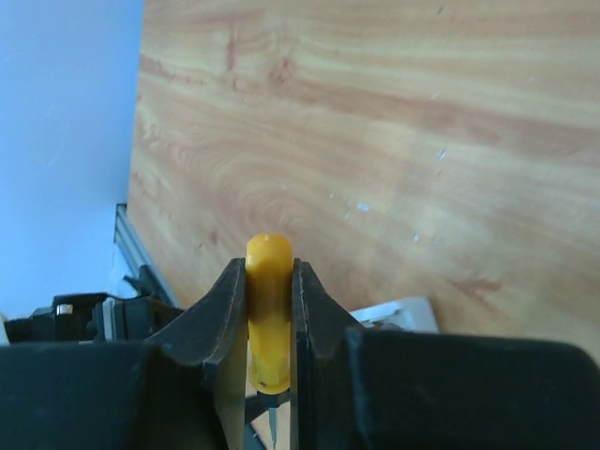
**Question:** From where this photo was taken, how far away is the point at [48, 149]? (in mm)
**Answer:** 614 millimeters

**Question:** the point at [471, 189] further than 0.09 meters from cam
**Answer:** yes

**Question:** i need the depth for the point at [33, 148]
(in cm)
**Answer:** 60.2 centimeters

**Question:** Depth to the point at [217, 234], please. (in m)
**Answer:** 0.377 meters

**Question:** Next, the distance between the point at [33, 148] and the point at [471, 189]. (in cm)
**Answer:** 66.3 centimeters

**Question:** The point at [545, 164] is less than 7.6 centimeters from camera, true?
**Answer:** no

